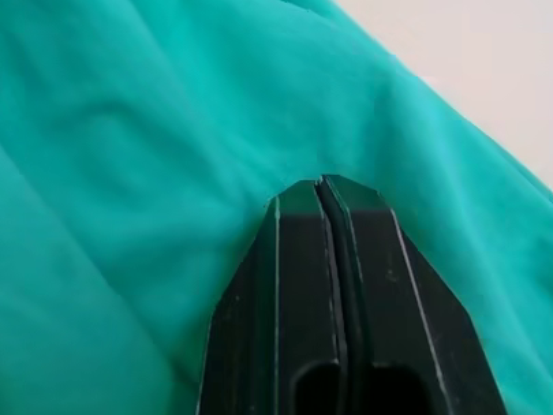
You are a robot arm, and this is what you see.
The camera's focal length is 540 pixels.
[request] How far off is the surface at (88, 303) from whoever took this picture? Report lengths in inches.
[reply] 3.0
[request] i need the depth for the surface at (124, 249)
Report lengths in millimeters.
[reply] 82
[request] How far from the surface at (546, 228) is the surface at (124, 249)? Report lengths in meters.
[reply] 0.082
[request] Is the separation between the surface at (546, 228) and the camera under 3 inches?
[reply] no
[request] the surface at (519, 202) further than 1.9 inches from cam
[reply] yes
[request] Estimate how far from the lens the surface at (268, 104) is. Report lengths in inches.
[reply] 4.1
